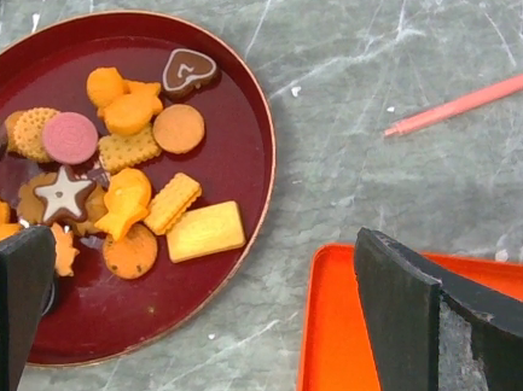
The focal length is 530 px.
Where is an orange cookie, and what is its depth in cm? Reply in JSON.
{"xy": [129, 255], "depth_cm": 38.3}
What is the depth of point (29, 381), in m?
0.37
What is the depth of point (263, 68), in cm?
44.4
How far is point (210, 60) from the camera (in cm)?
43.9
